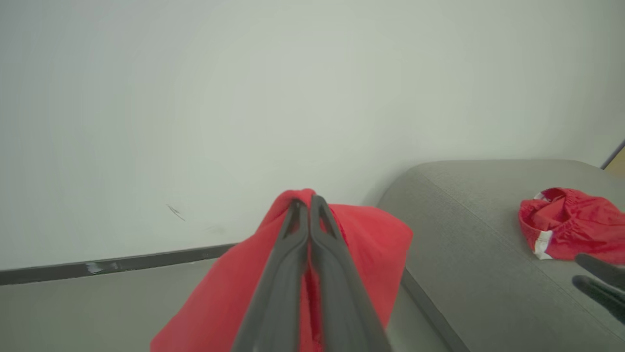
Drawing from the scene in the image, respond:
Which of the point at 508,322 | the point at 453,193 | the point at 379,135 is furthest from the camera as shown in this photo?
the point at 379,135

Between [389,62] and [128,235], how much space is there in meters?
0.676

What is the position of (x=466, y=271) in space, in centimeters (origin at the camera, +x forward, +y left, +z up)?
(45.0, -29.8, -19.9)

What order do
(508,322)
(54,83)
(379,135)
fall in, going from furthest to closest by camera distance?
(379,135) → (508,322) → (54,83)

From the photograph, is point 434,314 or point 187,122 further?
point 434,314

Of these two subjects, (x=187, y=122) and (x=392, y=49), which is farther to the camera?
(x=392, y=49)

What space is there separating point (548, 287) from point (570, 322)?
0.053 m

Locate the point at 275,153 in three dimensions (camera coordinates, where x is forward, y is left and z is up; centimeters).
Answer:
(52.4, 8.0, 3.3)

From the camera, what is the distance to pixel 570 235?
1.220 ft

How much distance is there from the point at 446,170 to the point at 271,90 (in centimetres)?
45.3

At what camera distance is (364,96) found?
518mm

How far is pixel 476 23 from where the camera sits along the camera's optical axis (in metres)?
0.508

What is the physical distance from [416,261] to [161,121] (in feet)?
1.993

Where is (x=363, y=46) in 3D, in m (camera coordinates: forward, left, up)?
(0.458, -0.100, 0.235)

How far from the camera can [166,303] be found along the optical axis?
0.492 metres

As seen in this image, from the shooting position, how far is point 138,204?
482 millimetres

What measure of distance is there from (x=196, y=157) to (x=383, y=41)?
43.3 centimetres

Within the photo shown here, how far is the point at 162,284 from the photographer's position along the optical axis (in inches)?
20.56

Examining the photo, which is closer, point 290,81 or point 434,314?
point 290,81

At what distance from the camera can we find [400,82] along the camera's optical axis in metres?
0.530

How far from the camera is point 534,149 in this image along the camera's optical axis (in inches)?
34.59

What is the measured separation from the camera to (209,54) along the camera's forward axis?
14.98 inches

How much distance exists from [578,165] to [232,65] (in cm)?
129.6
